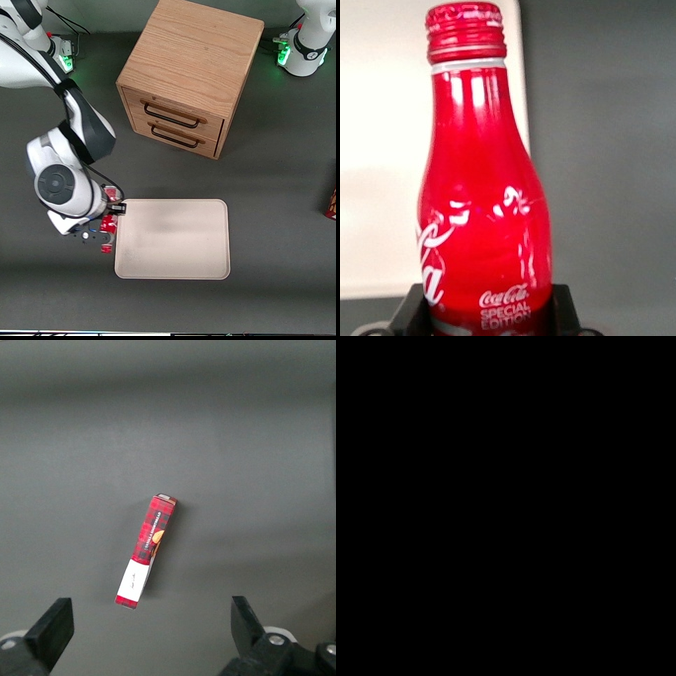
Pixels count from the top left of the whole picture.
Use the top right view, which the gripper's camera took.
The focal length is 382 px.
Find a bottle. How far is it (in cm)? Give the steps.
Pixel: (483, 203)
Opposite edges: (418, 209), (546, 202)
Span in pixels = sqrt((546 - 418)^2 + (209 - 202)^2) = 128 px
True span: about 4.5 cm
Depth = focal length * true span / span in pixels = 382 * 4.5 / 128 = 13.4 cm
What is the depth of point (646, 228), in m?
0.34
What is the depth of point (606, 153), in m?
0.33
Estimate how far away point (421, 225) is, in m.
0.13
